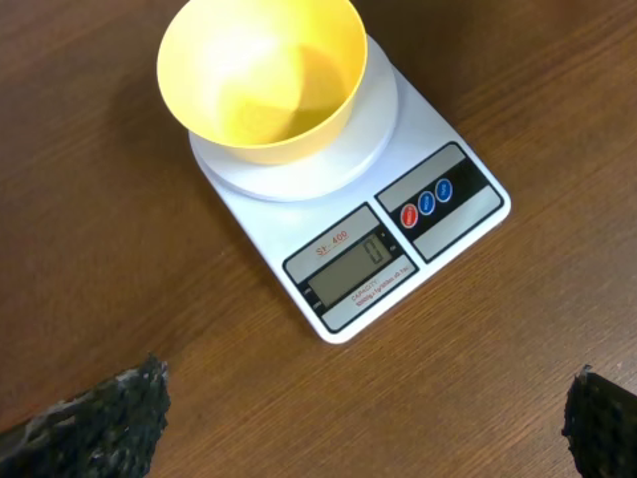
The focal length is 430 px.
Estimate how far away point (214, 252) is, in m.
0.30
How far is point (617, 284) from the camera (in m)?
0.28
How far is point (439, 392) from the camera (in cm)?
26.5
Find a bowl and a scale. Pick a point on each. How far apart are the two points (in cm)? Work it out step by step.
Bowl: pixel (264, 73), depth ≈ 28.8 cm
Scale: pixel (386, 233), depth ≈ 27.7 cm
Gap across the image ≈ 13.5 cm
Depth gap = 28.8 − 27.7 = 1.1 cm
Total distance = √(gap across the image² + depth gap²) = √(13.5² + 1.1²) = 13.5 cm
